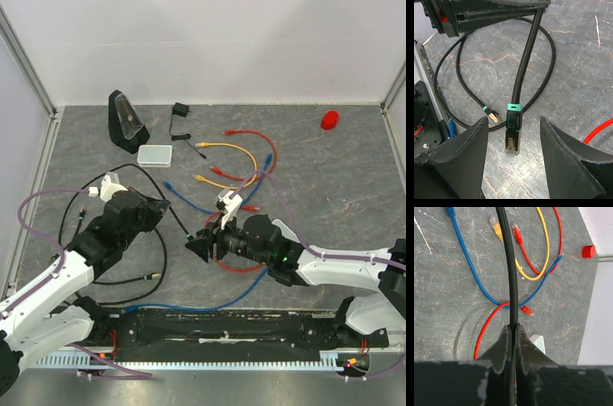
Q: To get my fingers lined up with the black plug at (x=512, y=132), which way and how far do I move sideways? [millimetres] A rough figure will do. Number only. Count right as positive.
A: -1
